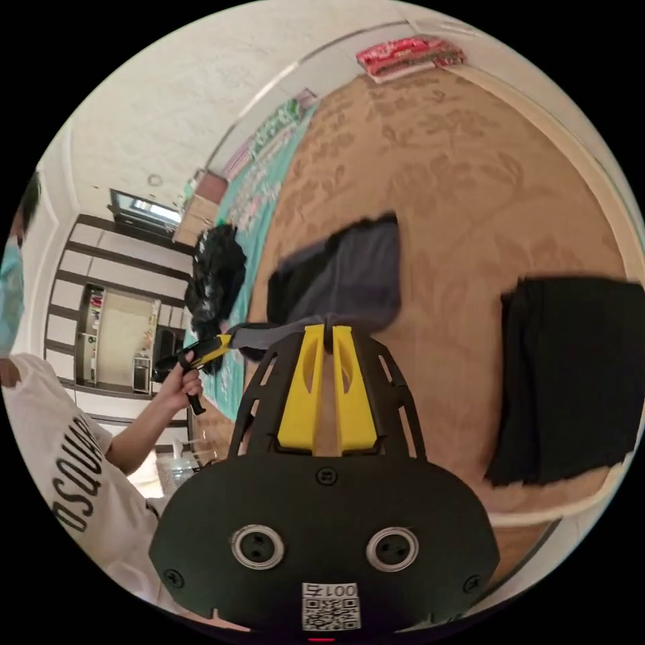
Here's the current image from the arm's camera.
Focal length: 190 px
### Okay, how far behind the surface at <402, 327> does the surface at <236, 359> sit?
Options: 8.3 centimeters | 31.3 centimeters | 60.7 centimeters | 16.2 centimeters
31.3 centimeters

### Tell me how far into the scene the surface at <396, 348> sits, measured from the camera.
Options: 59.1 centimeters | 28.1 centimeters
28.1 centimeters

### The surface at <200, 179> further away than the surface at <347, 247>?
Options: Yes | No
Yes

